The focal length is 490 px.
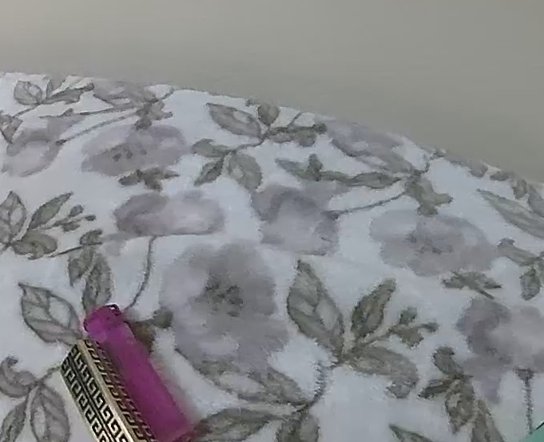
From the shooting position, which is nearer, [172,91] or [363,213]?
[363,213]

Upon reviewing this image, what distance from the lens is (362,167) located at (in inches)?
13.20

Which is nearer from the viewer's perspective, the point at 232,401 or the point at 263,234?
the point at 232,401

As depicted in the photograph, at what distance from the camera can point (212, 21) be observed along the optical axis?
38.1cm

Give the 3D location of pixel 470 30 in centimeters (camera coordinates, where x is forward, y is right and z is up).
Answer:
(31.8, 13.2, 14.5)

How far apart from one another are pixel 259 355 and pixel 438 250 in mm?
128

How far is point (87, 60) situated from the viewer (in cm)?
43.4

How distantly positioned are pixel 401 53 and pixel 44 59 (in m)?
0.343

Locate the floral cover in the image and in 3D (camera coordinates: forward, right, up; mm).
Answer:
[339, 289], at (251, 35, -35)

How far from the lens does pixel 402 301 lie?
0.248 meters

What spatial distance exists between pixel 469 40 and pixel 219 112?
7.56 inches

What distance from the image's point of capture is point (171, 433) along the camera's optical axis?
18.9 centimetres

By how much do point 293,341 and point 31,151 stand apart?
10.04 inches

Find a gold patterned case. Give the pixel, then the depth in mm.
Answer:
[113, 420], 181 mm

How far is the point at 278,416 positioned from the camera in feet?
0.667

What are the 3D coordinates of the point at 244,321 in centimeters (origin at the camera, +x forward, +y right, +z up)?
(23.7, -1.4, -4.8)

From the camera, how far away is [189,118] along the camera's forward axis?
0.370m

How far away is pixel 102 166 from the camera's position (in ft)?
1.077

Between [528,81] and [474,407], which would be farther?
[528,81]
